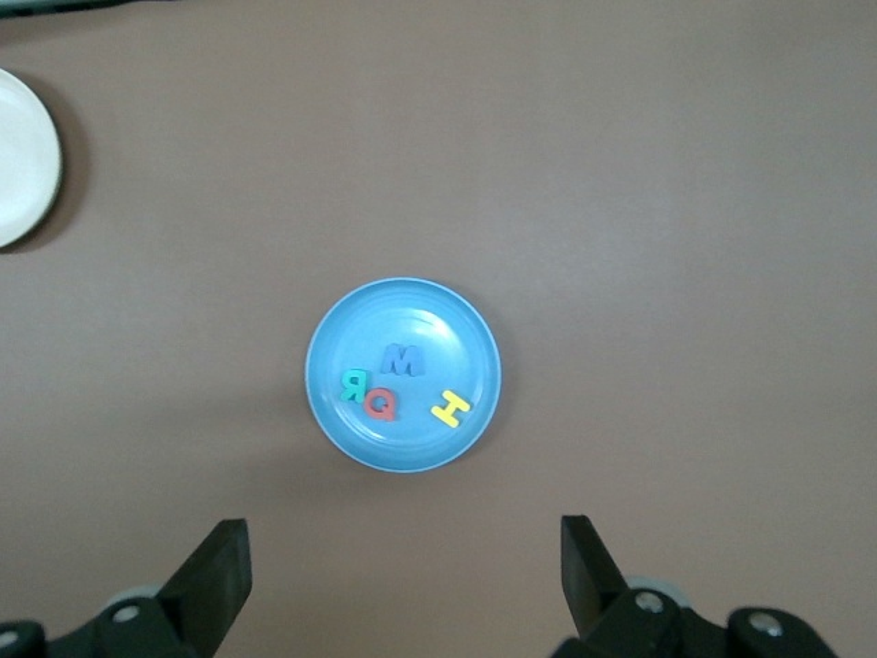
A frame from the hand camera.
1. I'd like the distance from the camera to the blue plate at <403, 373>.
I'd say 21.7 in.
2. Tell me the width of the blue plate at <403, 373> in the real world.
The blue plate at <403, 373>: about 7.8 in.
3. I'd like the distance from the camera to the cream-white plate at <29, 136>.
22.2 in, roughly.
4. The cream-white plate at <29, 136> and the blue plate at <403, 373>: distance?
The distance is about 18.7 in.
